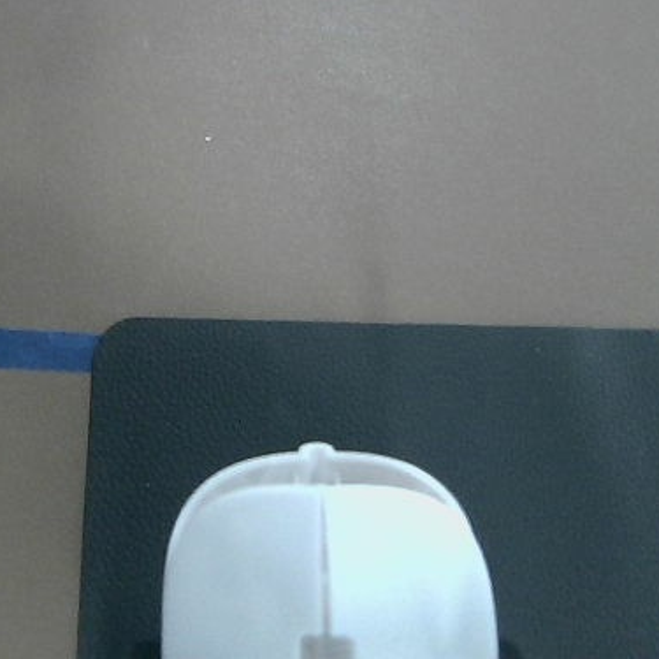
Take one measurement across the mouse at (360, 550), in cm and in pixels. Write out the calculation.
Actual size ≈ 5.7 cm
Opposite edges: (167, 550), (480, 550)
Apparent size = 480 − 167 = 313 px
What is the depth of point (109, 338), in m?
0.206
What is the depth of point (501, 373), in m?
0.215
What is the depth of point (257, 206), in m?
0.222
